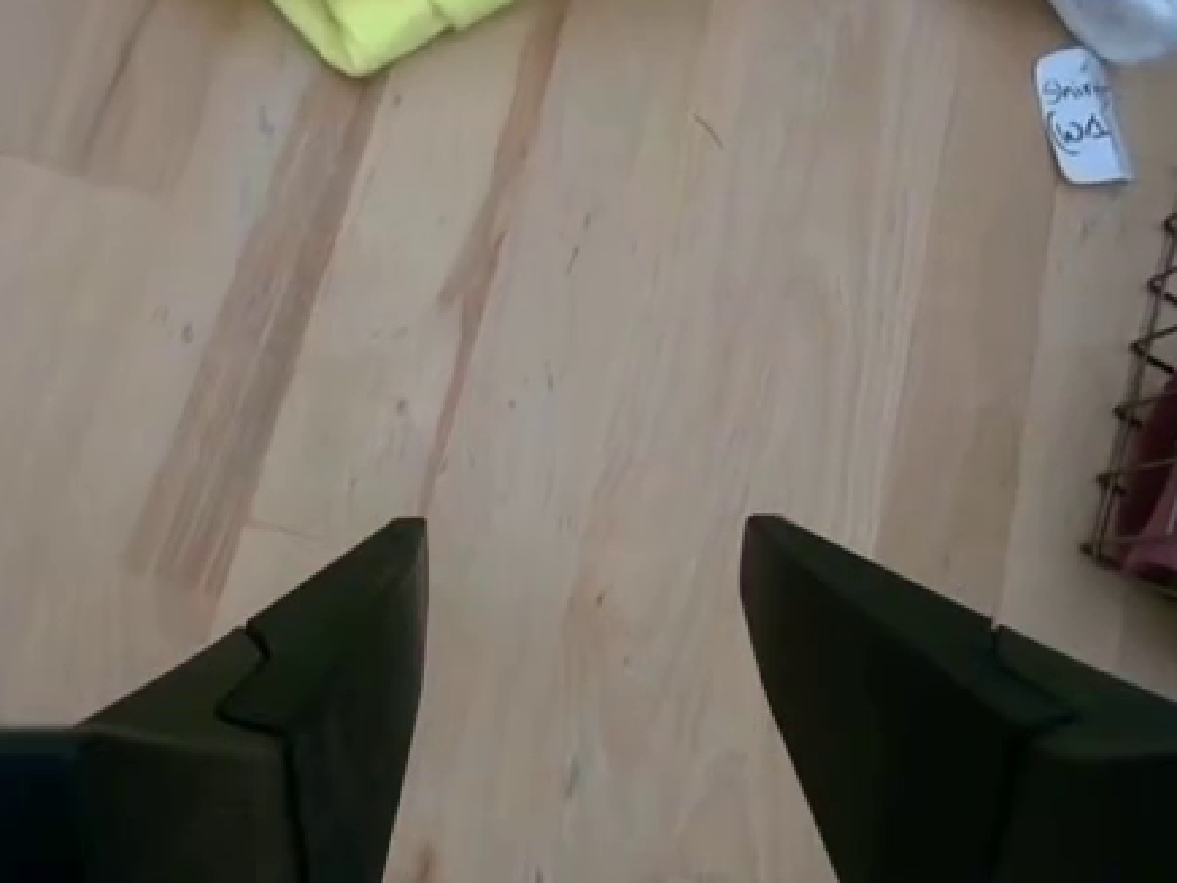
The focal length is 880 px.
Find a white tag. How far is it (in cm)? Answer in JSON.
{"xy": [1073, 85], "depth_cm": 31.7}
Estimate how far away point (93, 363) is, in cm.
23.7
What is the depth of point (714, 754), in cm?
25.4
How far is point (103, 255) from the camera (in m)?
0.242
